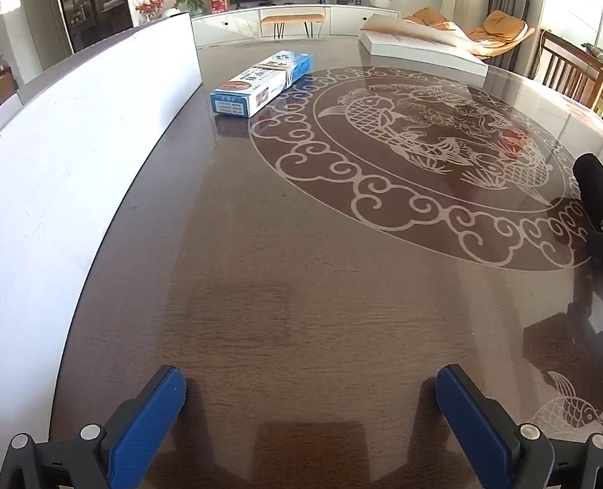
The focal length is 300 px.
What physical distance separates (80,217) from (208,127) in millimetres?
135

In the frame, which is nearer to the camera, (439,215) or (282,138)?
(439,215)

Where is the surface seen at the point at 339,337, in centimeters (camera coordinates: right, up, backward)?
(1.6, -3.8, -11.8)

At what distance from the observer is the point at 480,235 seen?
151mm

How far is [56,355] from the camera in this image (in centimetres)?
10.5

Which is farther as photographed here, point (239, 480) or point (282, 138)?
point (282, 138)

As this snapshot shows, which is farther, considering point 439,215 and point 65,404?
point 439,215

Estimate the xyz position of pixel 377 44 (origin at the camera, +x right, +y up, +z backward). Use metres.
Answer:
(0.111, 0.309, -0.368)

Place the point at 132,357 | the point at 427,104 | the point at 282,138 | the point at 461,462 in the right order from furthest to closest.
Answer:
the point at 427,104
the point at 282,138
the point at 132,357
the point at 461,462

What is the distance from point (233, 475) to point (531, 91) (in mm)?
661

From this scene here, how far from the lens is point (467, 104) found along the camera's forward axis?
27.6cm

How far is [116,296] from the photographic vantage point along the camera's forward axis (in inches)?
5.23

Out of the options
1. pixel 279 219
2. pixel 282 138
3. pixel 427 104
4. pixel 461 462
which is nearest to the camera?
pixel 461 462

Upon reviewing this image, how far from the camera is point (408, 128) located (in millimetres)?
225

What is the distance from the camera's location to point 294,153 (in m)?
0.20

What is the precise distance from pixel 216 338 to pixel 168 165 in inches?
5.66

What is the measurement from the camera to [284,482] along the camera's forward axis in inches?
3.20

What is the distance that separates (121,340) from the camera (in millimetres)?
118

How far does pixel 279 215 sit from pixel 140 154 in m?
0.13

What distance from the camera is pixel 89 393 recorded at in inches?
3.94

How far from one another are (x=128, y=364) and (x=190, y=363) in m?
0.03

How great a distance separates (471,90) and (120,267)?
424 millimetres

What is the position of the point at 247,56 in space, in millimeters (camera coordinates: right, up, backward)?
(-80, 286, -381)
